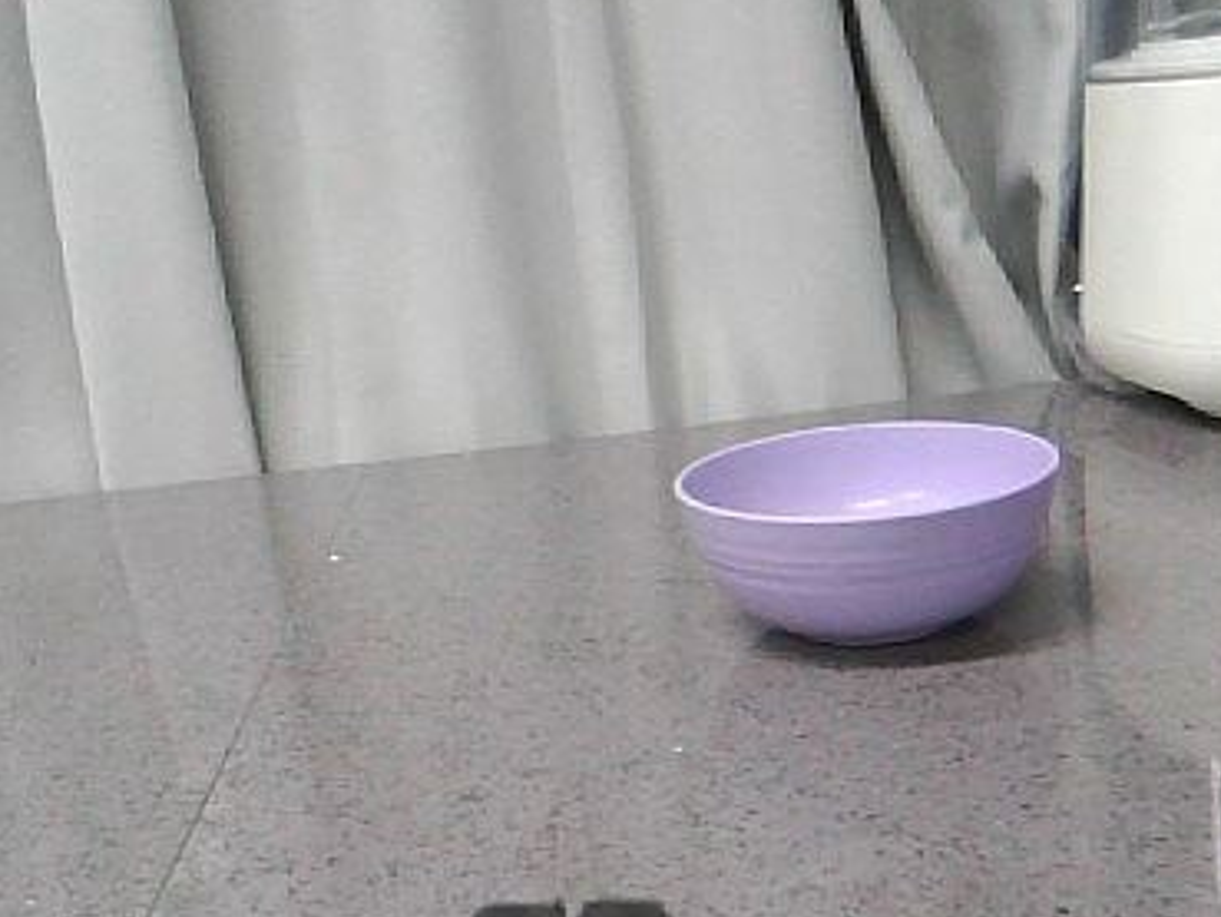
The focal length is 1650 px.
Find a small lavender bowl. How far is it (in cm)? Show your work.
Position in the image: (858, 531)
Endpoints: (693, 532), (1043, 532)
Span in pixels = 1043 - 693 = 350 px
Physical span ≈ 11.7 cm
Depth = focal length · physical span / span in pixels = 1650 · 11.7 / 350 = 55.2 cm
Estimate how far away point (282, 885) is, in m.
0.46
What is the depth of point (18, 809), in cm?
53.6
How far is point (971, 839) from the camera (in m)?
0.44
